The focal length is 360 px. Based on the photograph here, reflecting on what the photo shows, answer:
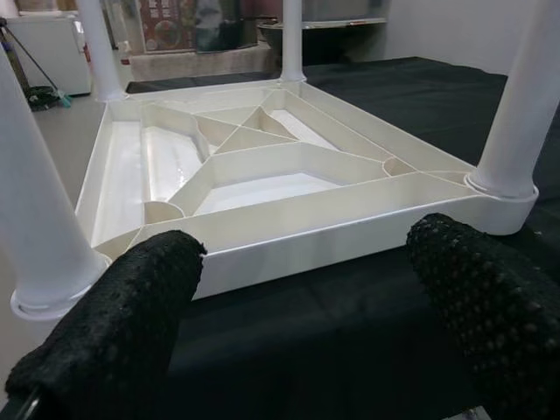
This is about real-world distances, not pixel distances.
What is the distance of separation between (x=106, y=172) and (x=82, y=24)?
0.30m

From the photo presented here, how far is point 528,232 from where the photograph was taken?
0.30 metres

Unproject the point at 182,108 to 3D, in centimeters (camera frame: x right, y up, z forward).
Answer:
(-17.1, 17.2, 60.7)

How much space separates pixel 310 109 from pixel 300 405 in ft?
1.44

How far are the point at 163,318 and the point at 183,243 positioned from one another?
0.073ft

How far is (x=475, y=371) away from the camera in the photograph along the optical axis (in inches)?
2.84

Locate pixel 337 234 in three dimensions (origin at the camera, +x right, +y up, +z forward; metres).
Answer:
(0.037, -0.017, 0.248)

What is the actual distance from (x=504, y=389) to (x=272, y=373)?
15.8 cm

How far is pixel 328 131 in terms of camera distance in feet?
1.64

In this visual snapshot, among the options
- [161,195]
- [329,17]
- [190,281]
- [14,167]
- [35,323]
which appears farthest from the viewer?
[329,17]

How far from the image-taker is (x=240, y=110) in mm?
543

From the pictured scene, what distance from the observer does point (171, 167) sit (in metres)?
0.42

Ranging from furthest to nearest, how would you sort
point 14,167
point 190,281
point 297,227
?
point 297,227, point 14,167, point 190,281

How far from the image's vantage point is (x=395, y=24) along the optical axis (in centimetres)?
113.2

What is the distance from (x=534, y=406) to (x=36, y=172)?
0.608 ft

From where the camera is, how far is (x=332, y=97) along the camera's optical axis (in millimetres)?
576

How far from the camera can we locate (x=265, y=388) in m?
0.21

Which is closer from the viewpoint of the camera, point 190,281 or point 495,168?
point 190,281

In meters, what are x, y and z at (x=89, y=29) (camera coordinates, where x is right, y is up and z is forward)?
(-0.298, 0.277, 0.549)

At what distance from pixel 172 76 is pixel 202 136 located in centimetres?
102.2

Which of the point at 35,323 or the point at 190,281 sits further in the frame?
the point at 35,323

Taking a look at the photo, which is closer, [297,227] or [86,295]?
[86,295]

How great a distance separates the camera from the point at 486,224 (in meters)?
0.29
